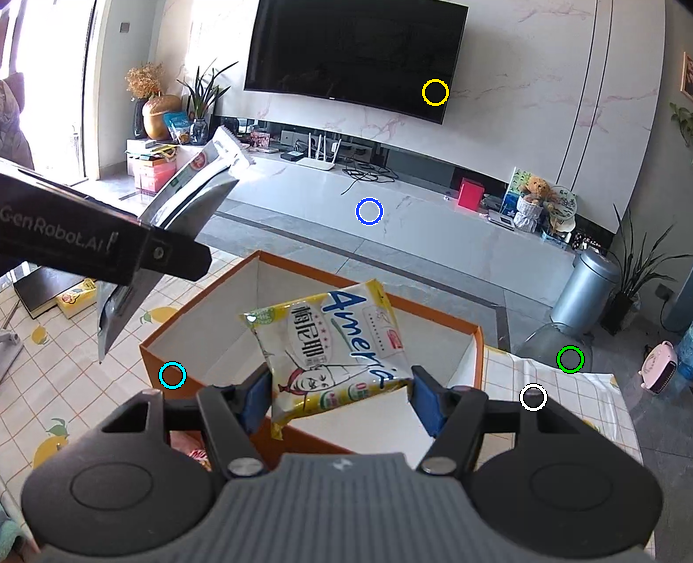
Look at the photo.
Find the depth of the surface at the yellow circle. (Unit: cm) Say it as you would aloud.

one hundred forty centimetres

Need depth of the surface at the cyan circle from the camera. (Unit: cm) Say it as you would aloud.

twenty-five centimetres

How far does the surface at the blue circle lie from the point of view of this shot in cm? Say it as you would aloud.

one hundred sixty-eight centimetres

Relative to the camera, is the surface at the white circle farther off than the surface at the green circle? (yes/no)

no

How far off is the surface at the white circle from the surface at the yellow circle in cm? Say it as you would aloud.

one hundred sixty-nine centimetres

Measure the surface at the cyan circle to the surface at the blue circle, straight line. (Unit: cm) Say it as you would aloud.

one hundred fifty-three centimetres

